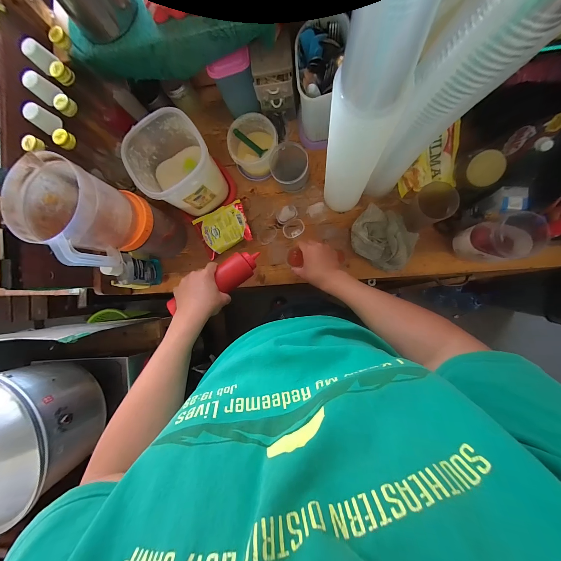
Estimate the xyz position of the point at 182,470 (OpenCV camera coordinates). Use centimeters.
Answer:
(-7.9, 15.3, 19.5)

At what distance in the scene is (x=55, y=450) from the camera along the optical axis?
0.510 m

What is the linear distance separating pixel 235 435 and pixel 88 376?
639 millimetres

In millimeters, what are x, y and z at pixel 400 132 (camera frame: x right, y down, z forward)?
(194, -239, 392)

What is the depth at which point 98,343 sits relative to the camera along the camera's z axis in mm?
815

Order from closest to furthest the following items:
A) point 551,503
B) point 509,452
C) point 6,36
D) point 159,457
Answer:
point 551,503
point 509,452
point 159,457
point 6,36

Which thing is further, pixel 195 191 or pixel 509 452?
pixel 195 191

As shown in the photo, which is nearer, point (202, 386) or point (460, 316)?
point (202, 386)

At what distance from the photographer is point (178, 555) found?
15.0 cm

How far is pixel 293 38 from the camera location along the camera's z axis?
0.497 meters

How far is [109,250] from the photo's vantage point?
1.544 ft

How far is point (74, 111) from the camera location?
0.423 metres

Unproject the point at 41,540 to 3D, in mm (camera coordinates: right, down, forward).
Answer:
(-216, 235, 220)

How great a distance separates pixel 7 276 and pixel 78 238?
16.2 cm

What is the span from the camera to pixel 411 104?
1.129ft

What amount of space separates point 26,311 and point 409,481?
5.751 ft

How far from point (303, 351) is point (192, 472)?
0.535ft

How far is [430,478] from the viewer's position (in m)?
0.154

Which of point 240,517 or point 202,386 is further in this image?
point 202,386

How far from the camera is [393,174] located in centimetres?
53.1

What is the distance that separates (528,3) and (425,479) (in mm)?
396

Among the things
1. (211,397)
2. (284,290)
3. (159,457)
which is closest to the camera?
(159,457)

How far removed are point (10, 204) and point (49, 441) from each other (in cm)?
47.0
